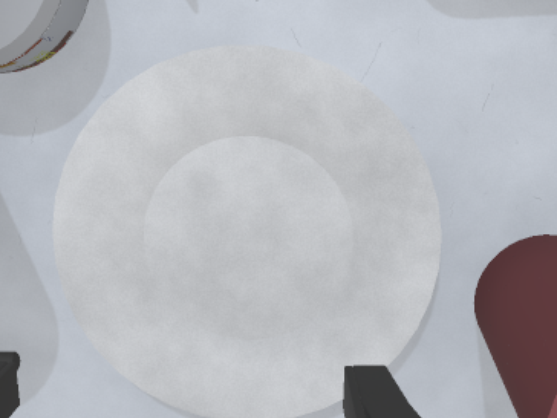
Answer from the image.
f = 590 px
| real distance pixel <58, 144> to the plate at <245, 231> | 9.1cm. |
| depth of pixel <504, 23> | 25.0cm. |
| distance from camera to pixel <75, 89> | 26.1cm. |
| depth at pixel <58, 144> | 26.5cm. |
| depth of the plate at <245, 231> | 26.6cm. |
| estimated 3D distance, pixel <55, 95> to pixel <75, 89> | 0.9cm. |
